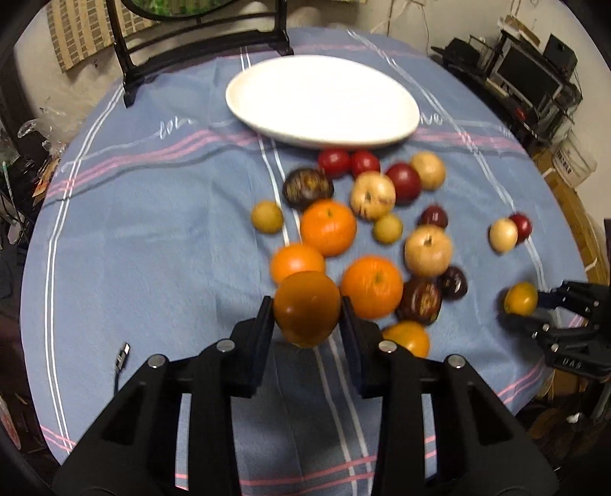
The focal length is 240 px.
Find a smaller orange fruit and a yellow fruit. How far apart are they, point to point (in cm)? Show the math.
Smaller orange fruit: pixel (296, 257), depth ≈ 15.5 cm
Yellow fruit: pixel (266, 216), depth ≈ 18.4 cm
Difference in the image plane ≈ 3.9 cm
Depth difference = 18.4 - 15.5 = 2.9 cm
Total distance = sqrt(difference in the image plane^2 + depth difference^2) = sqrt(3.9^2 + 2.9^2) = 4.9 cm
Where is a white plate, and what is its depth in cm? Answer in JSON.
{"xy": [302, 100], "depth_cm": 27.9}
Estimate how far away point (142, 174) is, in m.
0.21
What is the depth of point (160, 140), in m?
0.24
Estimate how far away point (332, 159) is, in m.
0.21
